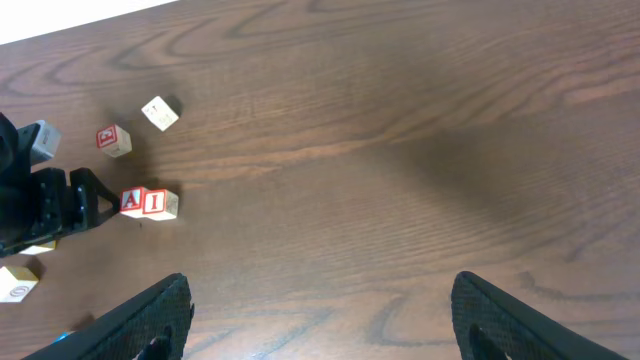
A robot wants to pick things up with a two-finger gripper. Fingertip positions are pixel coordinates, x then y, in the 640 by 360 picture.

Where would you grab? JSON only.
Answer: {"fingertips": [[93, 157], [145, 132]]}

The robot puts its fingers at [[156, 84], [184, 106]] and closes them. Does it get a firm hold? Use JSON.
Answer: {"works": false, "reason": "slips"}

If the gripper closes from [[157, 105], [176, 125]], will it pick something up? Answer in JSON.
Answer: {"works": true}

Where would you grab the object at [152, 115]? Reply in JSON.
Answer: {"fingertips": [[150, 134], [184, 107]]}

